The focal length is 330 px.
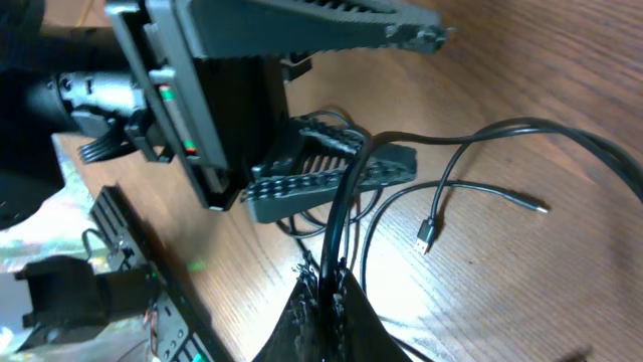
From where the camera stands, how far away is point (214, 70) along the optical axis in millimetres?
111

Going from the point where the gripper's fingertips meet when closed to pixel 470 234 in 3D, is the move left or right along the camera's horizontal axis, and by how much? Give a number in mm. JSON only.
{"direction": "right", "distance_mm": 133}

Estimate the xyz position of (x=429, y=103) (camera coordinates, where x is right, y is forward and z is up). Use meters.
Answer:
(0.106, 0.312, 0.073)

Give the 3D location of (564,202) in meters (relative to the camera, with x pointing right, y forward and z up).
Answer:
(0.192, 0.253, -0.018)

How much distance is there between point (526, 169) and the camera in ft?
0.876

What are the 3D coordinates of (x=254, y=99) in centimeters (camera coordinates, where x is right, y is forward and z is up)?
(-2.9, 14.7, 3.6)

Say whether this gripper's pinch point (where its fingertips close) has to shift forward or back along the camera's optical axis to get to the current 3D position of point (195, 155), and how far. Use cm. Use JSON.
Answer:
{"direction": "forward", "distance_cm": 3.4}

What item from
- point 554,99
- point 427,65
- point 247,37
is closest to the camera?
point 247,37

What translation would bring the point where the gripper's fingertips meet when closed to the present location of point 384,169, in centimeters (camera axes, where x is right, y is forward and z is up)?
(3.1, 5.6, 3.9)

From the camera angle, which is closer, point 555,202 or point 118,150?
point 118,150

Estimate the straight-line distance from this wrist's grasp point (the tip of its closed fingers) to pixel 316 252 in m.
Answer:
0.263

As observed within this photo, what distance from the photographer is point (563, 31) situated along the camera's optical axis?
265 millimetres

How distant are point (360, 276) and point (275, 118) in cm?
21.1

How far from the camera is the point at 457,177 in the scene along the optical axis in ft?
0.960

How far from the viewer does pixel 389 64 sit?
33.6 cm

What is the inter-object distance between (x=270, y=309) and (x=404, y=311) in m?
0.156

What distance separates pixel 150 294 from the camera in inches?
16.90

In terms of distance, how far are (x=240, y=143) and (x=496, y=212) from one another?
9.16 inches

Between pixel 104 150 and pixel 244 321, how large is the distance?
12.13 inches

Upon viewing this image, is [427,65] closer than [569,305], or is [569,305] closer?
[569,305]

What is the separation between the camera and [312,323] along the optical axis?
6.8cm

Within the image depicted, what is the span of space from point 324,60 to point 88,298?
0.381 meters

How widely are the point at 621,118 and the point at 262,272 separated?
36.1 centimetres

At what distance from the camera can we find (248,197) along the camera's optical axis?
5.77 inches

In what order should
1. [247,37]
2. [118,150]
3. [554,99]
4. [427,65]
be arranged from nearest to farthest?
[247,37] < [118,150] < [554,99] < [427,65]

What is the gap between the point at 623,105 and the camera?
9.53 inches

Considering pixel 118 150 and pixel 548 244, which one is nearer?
pixel 118 150
